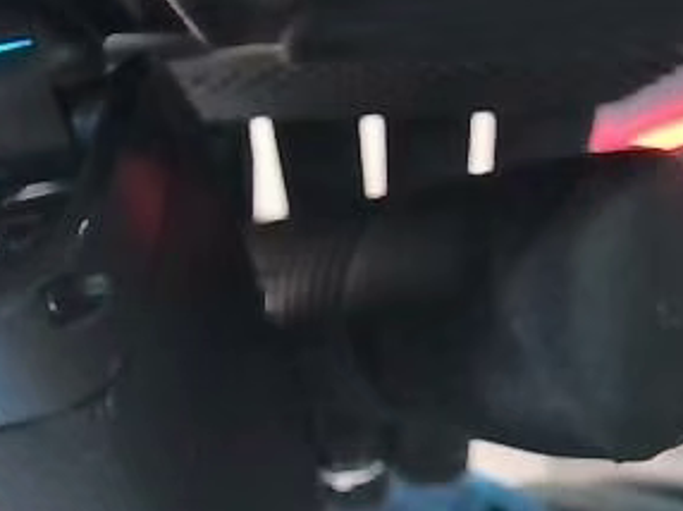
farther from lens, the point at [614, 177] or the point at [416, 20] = point at [614, 177]
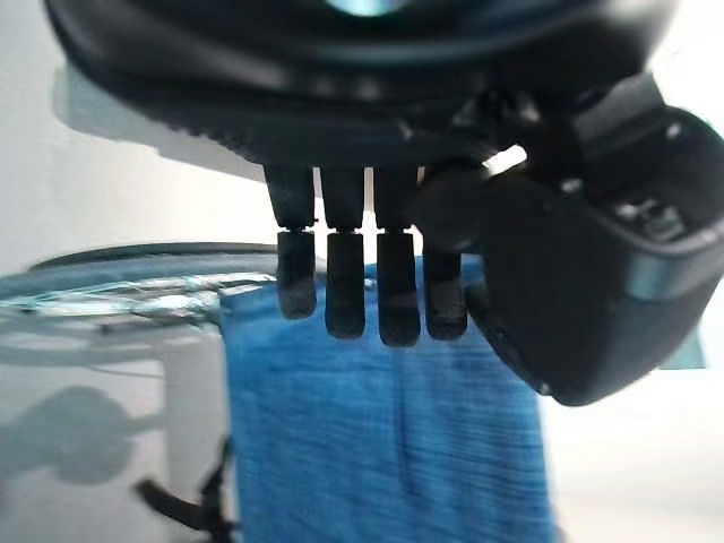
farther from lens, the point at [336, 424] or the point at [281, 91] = point at [336, 424]
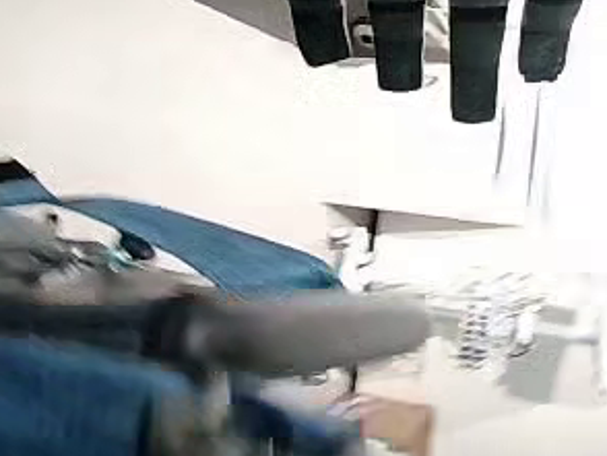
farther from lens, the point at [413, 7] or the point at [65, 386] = point at [65, 386]
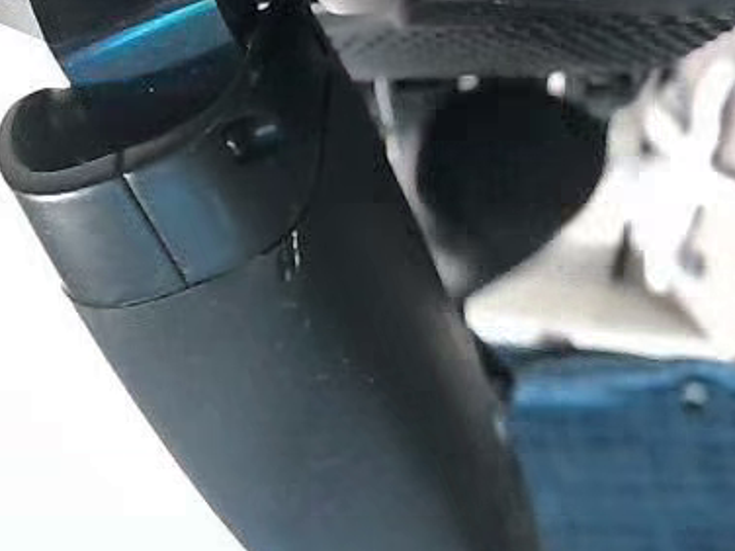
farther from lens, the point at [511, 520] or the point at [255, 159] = point at [511, 520]
